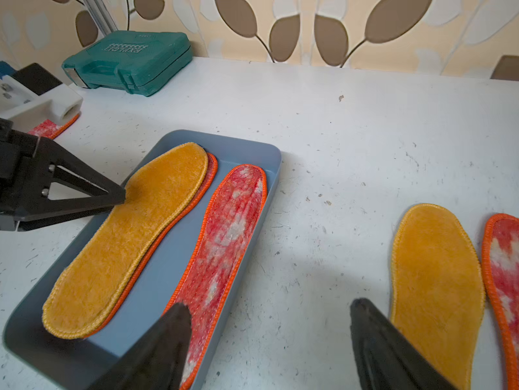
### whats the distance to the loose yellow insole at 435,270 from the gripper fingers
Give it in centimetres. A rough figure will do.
20 centimeters

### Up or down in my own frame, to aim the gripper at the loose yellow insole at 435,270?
down

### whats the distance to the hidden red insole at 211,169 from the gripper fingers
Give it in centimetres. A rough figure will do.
25 centimeters

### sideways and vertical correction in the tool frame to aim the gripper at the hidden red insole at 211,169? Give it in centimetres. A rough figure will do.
8 centimeters to the left, then 3 centimeters down

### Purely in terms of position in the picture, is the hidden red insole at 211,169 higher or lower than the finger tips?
higher

